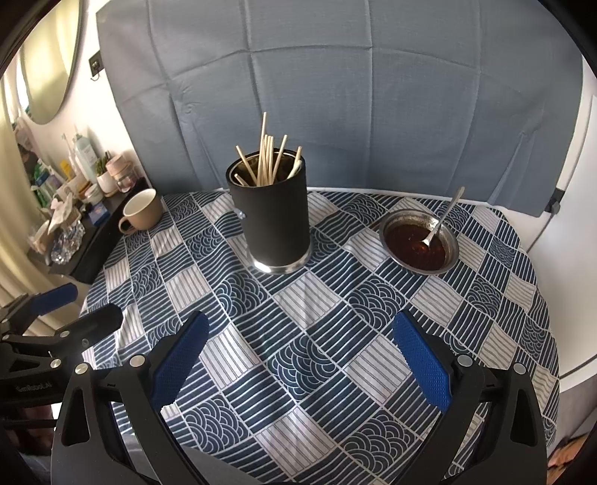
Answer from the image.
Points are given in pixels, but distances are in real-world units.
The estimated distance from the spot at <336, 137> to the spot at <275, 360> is 394 mm.
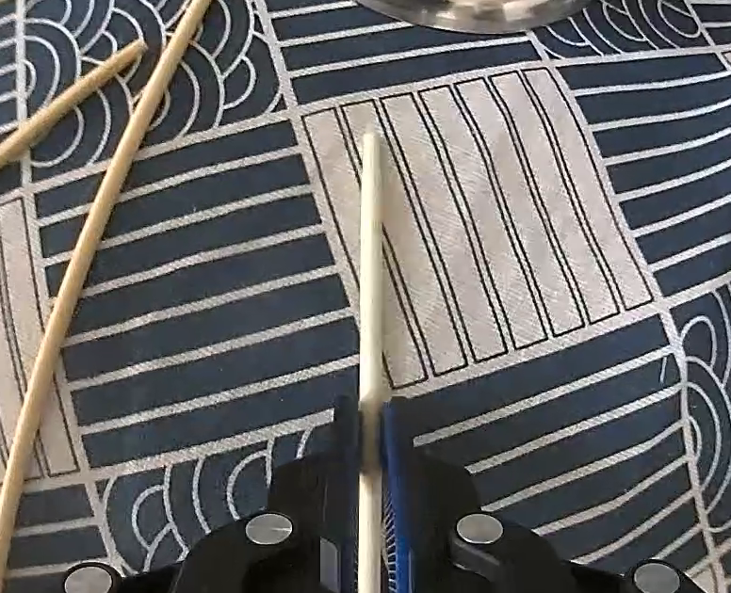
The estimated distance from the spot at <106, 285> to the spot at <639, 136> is 150 mm.
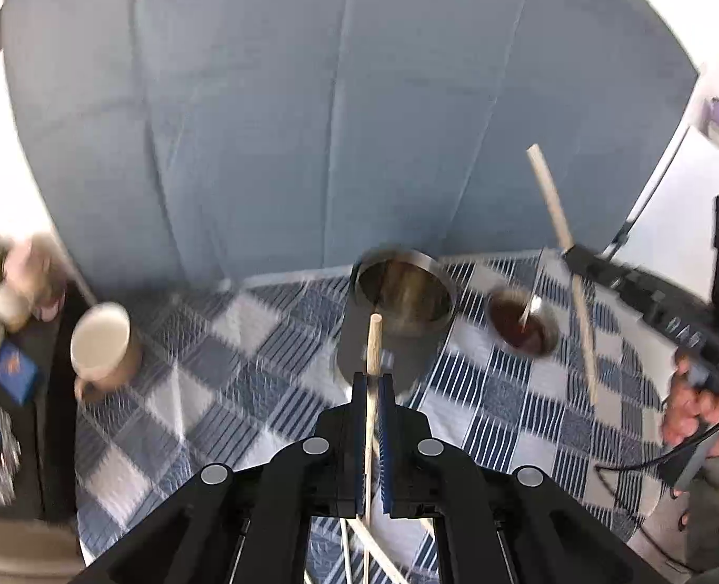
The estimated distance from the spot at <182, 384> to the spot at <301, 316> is 192 mm.
